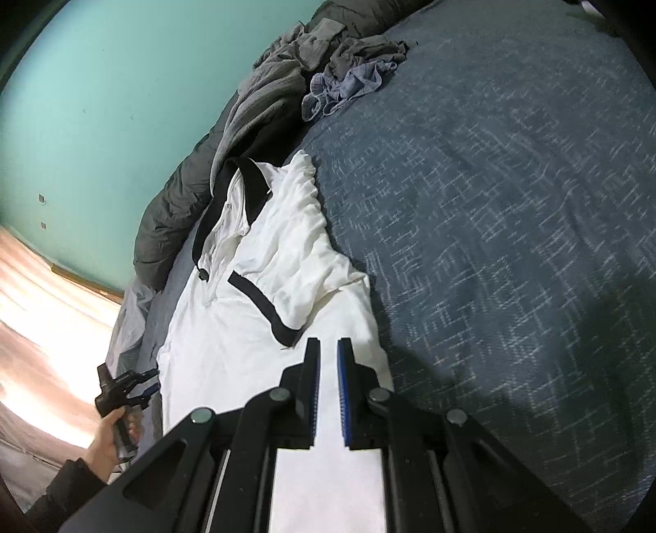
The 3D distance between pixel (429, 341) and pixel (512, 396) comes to 5.3 cm.
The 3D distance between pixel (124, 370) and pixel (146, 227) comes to 66.6 cm.
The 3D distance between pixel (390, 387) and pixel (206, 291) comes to 33.0 cm.
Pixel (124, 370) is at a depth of 83.4 cm.
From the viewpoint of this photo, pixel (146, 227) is 84.4 cm away.
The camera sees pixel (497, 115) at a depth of 12.8 cm.
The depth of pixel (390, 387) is 12.5 cm.
